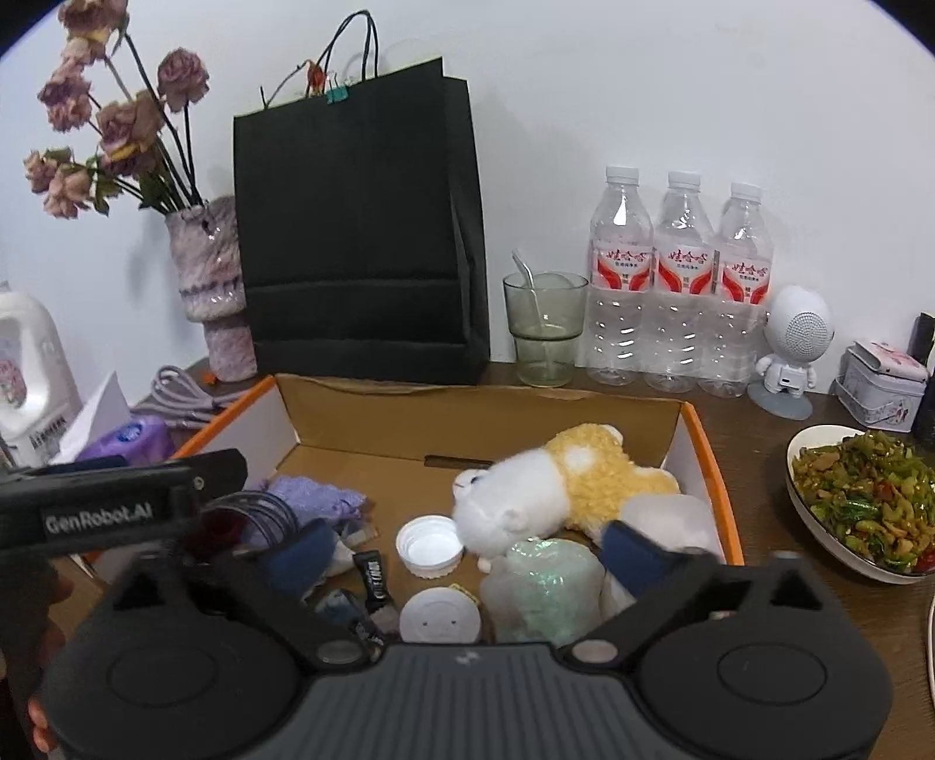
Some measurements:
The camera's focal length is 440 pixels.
1. Could you check which is nearer to the camera, the white cap @ (430, 547) or the white round disc @ (440, 614)?
the white round disc
2. So how far away from us is the shimmering pouch @ (544, 585) in this picture?
~18.0 centimeters
3. Which is farther out, the plush toy @ (556, 491) or the black paper bag @ (351, 234)?
the black paper bag
4. how wide the white cap @ (430, 547) is?
~3.7 centimeters
